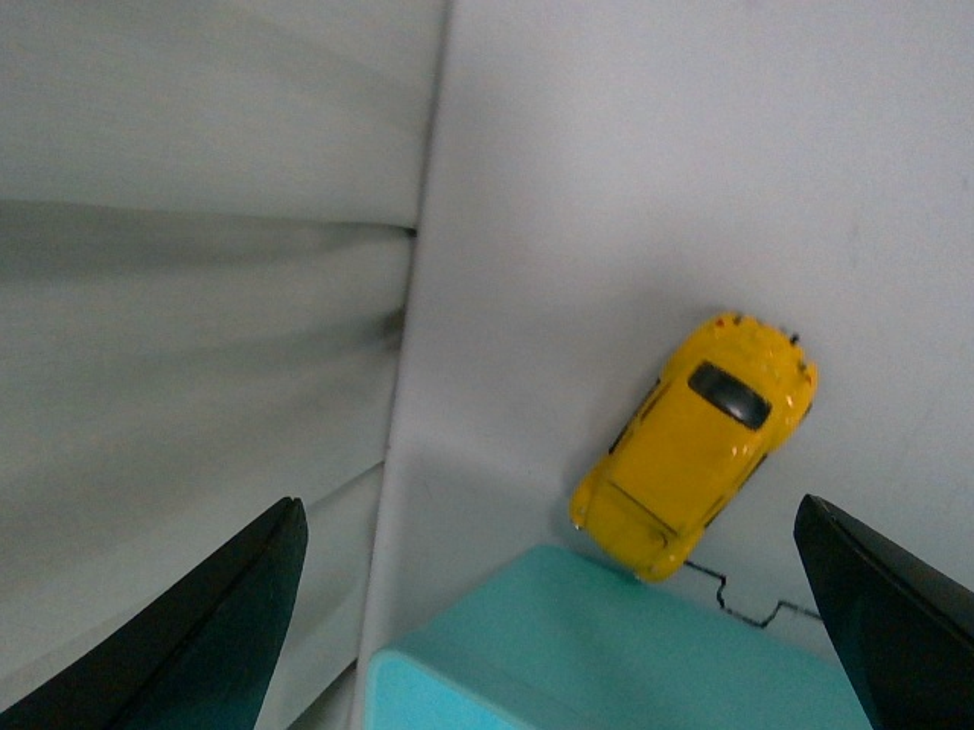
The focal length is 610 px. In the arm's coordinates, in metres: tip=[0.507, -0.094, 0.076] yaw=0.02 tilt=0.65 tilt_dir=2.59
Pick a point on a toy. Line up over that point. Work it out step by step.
Toy: at (697, 443)
Spot straight below the gripper: (694, 390)
Offset right in the image: about 0.003 m
Offset up in the image: about -0.016 m
Image right, in the arm's axes = (cos(yaw), sin(yaw)) = (cos(0.02), sin(0.02)) = (1.000, 0.020)
Image up, in the arm's axes = (-sin(yaw), cos(yaw)) = (-0.020, 1.000)
Move = offset right * image right + offset up * image up = 0.003 * (1.000, 0.020) + (-0.016) * (-0.020, 1.000) = (0.003, -0.016) m
Target = tip + move = (0.507, -0.094) + (0.003, -0.016) = (0.510, -0.110) m
Length of the move = sqrt(0.003^2 + (-0.016)^2) = 0.016 m
Lined up to begin with (within 0.02 m)? 0.016 < 0.02, so yes
